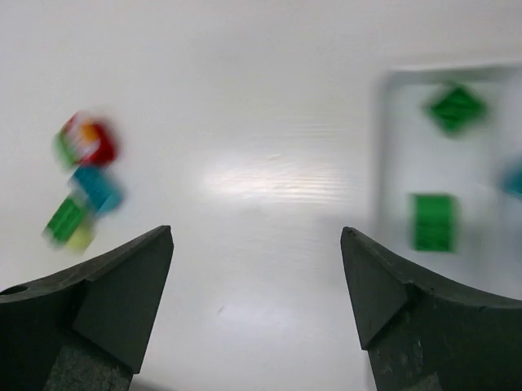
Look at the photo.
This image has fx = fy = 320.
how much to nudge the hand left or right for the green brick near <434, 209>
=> 143 mm right
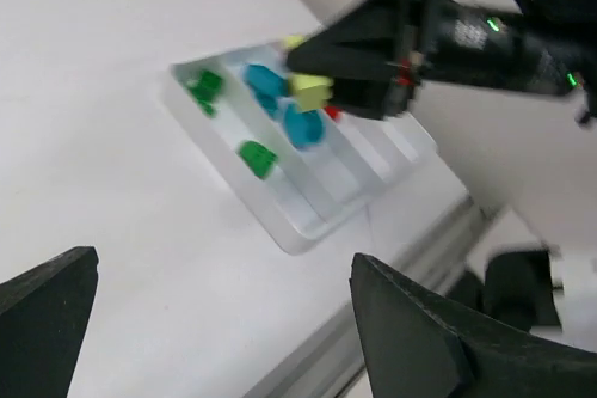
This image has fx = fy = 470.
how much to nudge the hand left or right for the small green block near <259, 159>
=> 27 mm right
